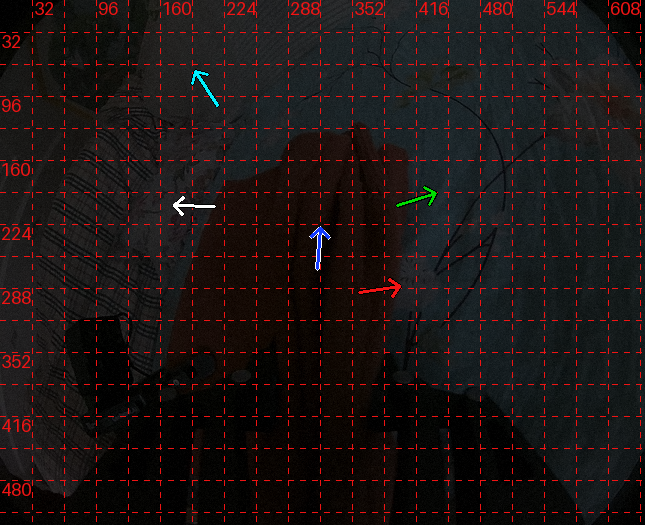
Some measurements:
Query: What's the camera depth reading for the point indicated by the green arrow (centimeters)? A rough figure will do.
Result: About 13 centimetres.
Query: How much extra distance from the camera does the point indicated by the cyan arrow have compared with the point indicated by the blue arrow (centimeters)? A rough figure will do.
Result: 26 centimetres, approximately.
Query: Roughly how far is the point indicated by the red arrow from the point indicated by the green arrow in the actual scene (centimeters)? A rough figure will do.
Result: Close to 6 centimetres.
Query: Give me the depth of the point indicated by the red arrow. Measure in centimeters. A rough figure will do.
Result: 12 centimetres.
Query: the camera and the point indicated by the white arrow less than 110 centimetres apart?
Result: yes
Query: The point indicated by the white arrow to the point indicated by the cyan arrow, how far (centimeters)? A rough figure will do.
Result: Somewhere around 33 centimetres.
